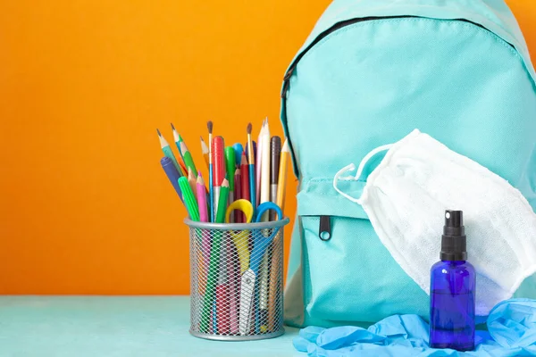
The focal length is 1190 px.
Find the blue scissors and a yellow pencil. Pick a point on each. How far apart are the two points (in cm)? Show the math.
Blue scissors: pixel (255, 267), depth ~ 102.6 cm
Yellow pencil: pixel (277, 243), depth ~ 104.6 cm
Offset in the image plane ~ 2.8 cm
Depth offset = 104.6 - 102.6 = 2.0 cm
Total distance = sqrt(offset in the image plane**2 + depth offset**2) = sqrt(2.8**2 + 2.0**2) = 3.4 cm
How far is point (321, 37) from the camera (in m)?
1.06
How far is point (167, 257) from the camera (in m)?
1.24
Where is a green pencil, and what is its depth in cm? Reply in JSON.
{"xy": [213, 261], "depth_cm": 102.8}
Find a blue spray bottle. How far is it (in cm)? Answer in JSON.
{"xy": [453, 289], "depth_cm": 95.8}
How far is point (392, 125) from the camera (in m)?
1.02
